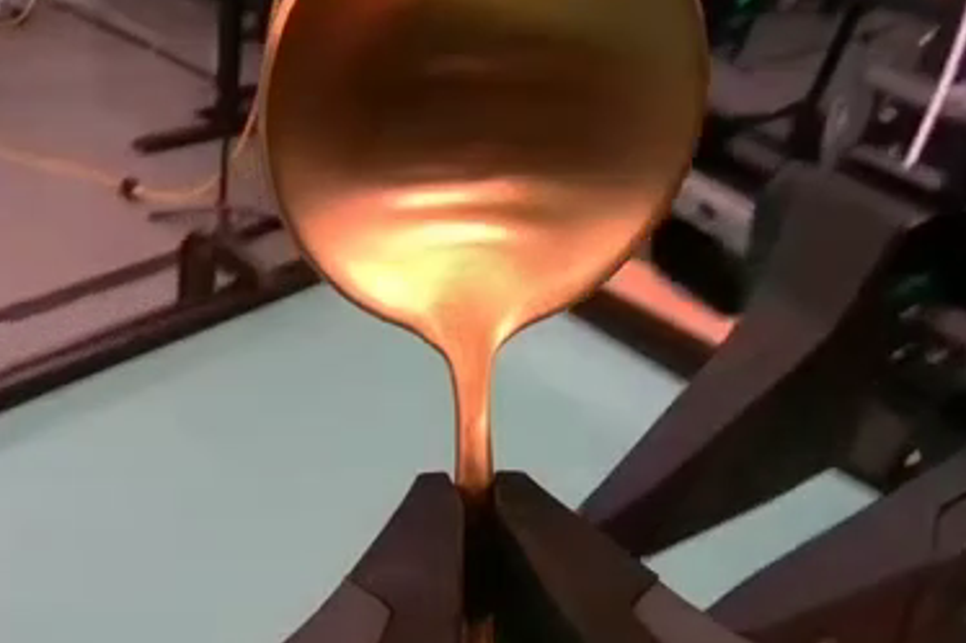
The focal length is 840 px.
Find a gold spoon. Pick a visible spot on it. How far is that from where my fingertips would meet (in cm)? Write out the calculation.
Where the fingertips would meet: at (467, 508), depth ~ 11.0 cm
Gold spoon: at (489, 68), depth ~ 10.9 cm
Ahead = object depth - fingertip depth = 10.9 - 11.0 = -0.1 cm
Right of the fingertips ~ 0.3 cm
Down from the fingertips ~ -5.7 cm
Total distance = sqrt(ahead**2 + right**2 + down**2) = sqrt((-0.1)**2 + 0.3**2 + (-5.7)**2) = 5.7 cm
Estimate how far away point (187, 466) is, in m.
0.456
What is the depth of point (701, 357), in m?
0.618
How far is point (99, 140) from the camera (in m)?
3.161
